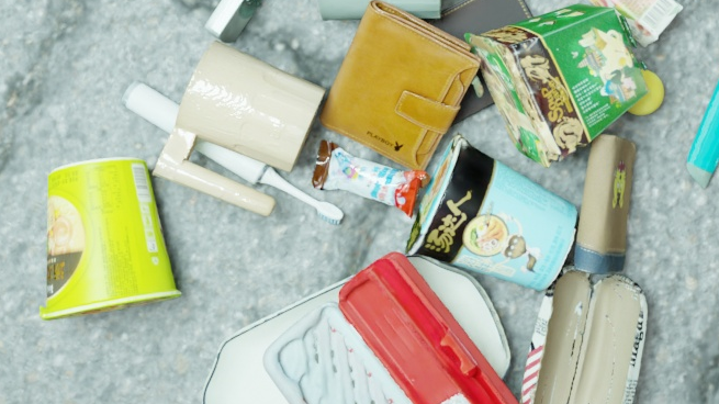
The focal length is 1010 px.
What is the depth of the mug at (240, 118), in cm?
85.3
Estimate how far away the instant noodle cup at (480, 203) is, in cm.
84.6
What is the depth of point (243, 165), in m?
0.877
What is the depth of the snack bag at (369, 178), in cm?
88.3
